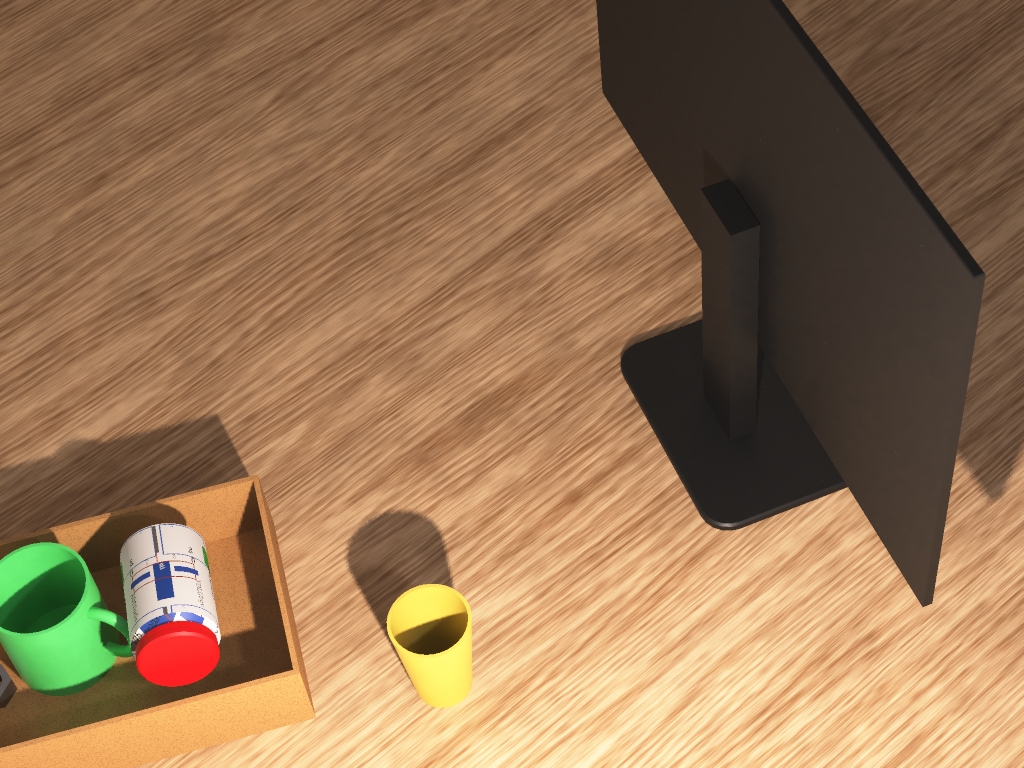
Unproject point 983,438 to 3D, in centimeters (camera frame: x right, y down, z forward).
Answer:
(41.3, 4.8, 169.2)

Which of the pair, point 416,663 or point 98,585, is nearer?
point 416,663

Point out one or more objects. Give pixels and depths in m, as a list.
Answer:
- monitor (793, 280): 1.467 m
- mug (44, 602): 1.647 m

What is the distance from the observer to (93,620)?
5.161ft

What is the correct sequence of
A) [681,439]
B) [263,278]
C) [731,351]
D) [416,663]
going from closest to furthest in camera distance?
1. [416,663]
2. [731,351]
3. [681,439]
4. [263,278]

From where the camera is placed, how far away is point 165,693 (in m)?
1.60

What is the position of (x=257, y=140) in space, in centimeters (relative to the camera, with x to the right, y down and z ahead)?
(-26.3, -25.2, 199.7)

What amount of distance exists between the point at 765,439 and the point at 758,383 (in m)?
0.06

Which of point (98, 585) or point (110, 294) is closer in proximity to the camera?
point (98, 585)

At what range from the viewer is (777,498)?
65.38 inches

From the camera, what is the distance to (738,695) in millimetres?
1560

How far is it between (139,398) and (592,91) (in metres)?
0.57

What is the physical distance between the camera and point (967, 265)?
3.780 feet

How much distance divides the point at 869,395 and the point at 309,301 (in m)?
0.65

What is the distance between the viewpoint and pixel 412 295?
6.069 feet

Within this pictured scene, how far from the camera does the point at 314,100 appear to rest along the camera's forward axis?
202.6 cm

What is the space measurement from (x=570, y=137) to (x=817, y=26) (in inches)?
11.70

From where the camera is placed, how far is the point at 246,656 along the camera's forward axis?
63.76 inches
